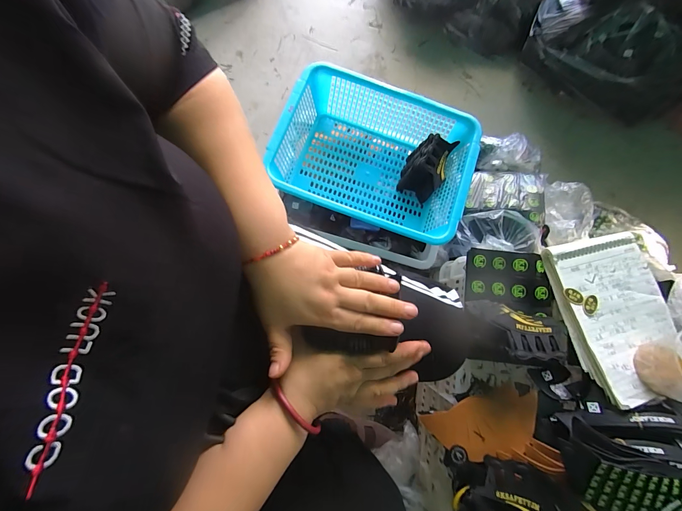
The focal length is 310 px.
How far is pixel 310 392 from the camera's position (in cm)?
28.8

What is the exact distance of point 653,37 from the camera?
71.7cm

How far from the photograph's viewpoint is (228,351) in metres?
0.281

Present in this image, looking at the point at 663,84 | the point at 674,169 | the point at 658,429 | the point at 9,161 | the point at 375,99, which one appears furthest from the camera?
the point at 674,169

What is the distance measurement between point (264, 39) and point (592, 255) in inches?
41.33

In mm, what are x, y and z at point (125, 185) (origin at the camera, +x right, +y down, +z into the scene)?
(-118, -38, 168)

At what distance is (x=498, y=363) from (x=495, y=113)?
0.776 meters

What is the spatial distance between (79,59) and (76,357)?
5.73 inches

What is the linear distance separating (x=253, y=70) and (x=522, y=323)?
0.985 meters

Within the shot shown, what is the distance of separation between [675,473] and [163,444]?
2.040 feet

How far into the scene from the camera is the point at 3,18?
0.128 meters

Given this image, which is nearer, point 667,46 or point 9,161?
point 9,161

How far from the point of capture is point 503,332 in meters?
0.474

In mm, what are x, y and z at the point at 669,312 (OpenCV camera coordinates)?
(573, 99, 537)

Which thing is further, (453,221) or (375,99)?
(375,99)

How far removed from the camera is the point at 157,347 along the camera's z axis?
0.611 ft

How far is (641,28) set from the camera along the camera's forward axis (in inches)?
28.35

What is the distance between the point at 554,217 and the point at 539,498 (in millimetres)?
594

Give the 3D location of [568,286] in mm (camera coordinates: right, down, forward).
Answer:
(391, 53, 527)

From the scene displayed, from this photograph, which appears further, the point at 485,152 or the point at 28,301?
the point at 485,152

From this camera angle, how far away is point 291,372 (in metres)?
0.290

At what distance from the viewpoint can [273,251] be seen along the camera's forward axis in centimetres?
27.2

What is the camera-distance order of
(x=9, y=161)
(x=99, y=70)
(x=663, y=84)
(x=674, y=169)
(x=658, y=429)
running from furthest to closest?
(x=674, y=169)
(x=663, y=84)
(x=658, y=429)
(x=99, y=70)
(x=9, y=161)
